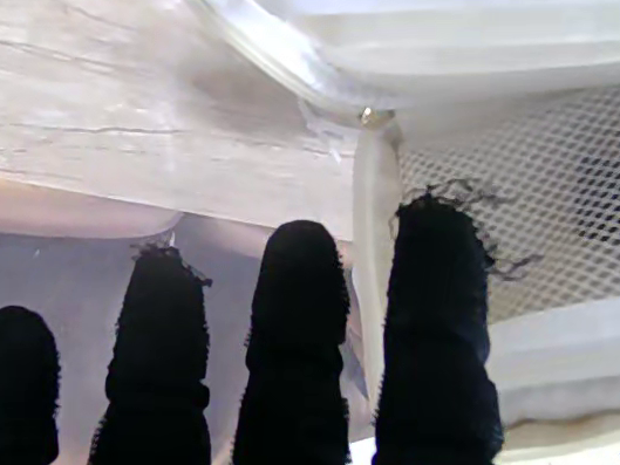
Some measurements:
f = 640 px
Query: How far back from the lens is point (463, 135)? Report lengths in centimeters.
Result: 23 cm.
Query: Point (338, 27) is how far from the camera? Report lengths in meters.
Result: 0.16 m.
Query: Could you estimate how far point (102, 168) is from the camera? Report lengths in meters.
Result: 0.37 m.
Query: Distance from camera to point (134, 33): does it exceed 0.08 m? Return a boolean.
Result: True
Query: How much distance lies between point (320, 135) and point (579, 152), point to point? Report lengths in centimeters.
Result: 12 cm.
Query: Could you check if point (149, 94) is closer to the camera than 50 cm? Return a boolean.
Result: True
